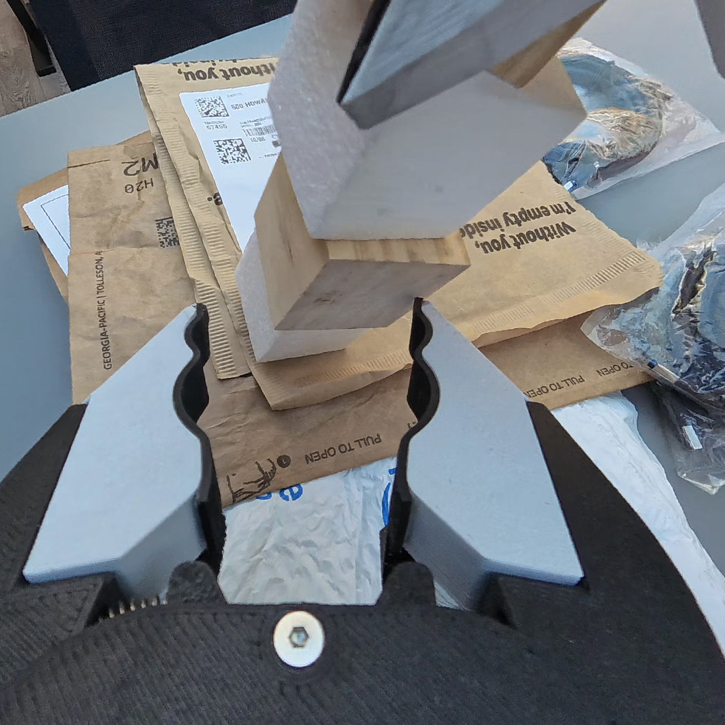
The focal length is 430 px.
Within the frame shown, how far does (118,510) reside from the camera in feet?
0.216

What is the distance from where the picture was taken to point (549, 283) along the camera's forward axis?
0.265m

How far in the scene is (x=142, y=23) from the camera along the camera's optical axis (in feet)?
1.469

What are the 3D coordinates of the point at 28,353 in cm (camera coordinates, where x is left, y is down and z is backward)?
(22.0, -0.6, -25.2)

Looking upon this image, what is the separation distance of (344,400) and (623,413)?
15.6cm

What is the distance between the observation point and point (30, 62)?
165.5cm

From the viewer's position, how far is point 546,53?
2.72 inches

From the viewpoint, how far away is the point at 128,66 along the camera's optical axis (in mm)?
470

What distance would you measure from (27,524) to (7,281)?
0.302m

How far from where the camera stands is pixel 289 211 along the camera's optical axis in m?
0.115

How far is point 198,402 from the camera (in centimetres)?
10.4

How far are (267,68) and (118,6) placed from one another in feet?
1.113

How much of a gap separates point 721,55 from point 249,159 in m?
0.218

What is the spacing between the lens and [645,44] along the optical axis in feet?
1.298

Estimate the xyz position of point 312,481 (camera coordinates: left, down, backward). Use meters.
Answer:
(0.025, 0.053, -0.194)

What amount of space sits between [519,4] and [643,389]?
0.904ft

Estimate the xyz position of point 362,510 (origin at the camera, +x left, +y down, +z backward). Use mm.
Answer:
(3, 66, -197)
